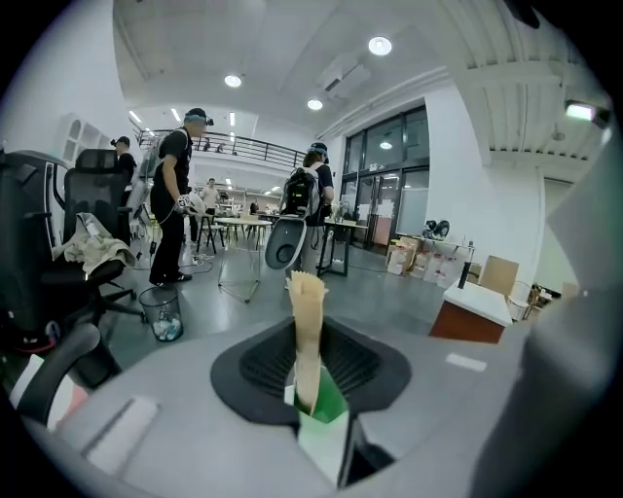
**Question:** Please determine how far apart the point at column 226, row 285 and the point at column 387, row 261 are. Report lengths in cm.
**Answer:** It comes to 291.4 centimeters.

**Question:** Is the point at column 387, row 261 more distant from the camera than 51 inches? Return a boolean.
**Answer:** True

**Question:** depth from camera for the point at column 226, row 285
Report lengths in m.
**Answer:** Depth: 1.351 meters.

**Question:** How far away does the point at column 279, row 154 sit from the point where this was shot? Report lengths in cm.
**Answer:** Close to 550.6 centimeters.

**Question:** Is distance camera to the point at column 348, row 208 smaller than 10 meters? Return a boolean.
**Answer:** True

